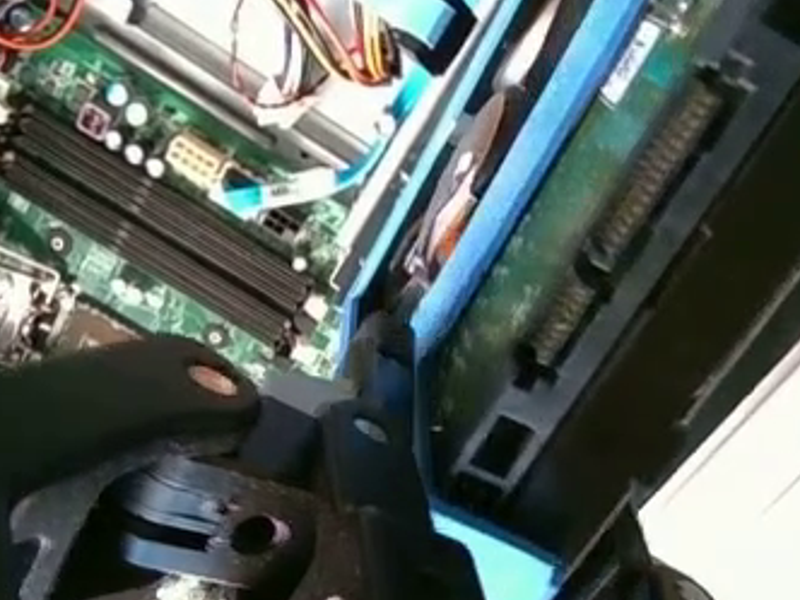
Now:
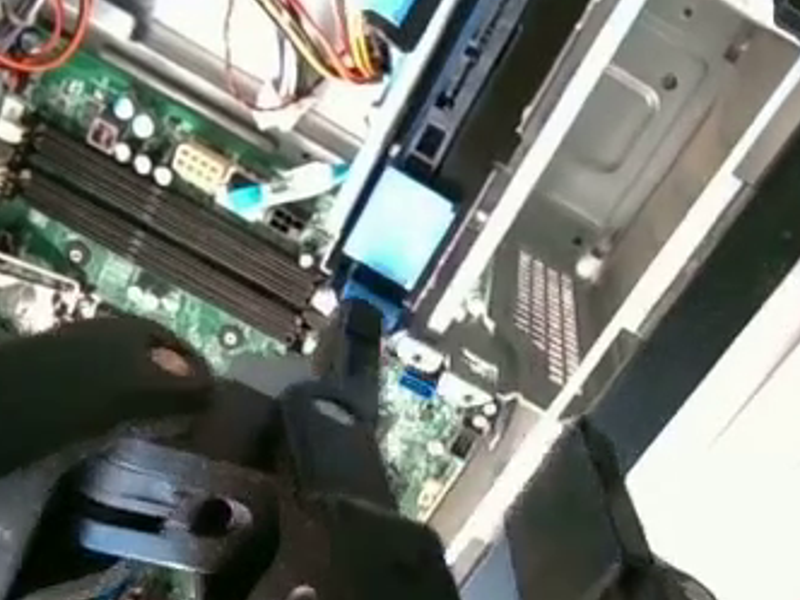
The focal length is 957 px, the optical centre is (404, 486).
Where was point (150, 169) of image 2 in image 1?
[142, 160]
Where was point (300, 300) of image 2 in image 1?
[292, 303]
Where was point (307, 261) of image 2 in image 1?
[300, 264]
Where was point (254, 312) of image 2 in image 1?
[242, 313]
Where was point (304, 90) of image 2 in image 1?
[308, 87]
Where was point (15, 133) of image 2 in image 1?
[0, 113]
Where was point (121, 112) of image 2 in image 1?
[114, 98]
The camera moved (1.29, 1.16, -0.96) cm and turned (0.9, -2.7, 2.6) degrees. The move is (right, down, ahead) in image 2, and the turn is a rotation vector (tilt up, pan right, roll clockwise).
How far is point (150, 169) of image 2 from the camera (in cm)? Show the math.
Same point in image 1: (142, 160)
Lens distortion: small
Corrected for the turn = (142, 160) rotated by (-0.9, 2.7, -2.6) degrees = (177, 191)
Shift in x = 177 − 150 = 27 px
Pixels from centre = 177 − 404 = -227 px
Depth = (focal length × move right − pixels from centre × move ahead) ÷ shift = (957 × 1.29 − (-227) × (-0.96)) ÷ 27 = (1234.53 − 217.92) ÷ 27 = 1016.61 ÷ 27 = 37.7 cm
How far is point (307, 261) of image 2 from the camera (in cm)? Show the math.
Same point in image 1: (300, 264)
Lens distortion: small
Corrected for the turn = (300, 264) rotated by (-0.9, 2.7, -2.6) degrees = (336, 285)
Shift in x = 336 − 307 = 29 px
Pixels from centre = 336 − 404 = -68 px
Depth = (focal length × move right − pixels from centre × move ahead) ÷ shift = (957 × 1.29 − (-68) × (-0.96)) ÷ 29 = (1234.53 − 65.28) ÷ 29 = 1169.25 ÷ 29 = 40.3 cm
